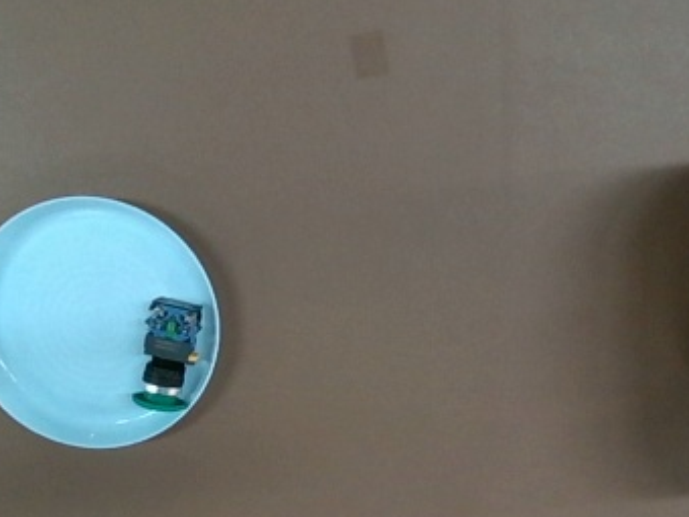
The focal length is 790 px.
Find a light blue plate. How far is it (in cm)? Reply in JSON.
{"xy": [63, 284], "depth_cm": 57.3}
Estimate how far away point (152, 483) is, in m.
0.607
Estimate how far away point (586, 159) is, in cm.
56.4
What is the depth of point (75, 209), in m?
0.559
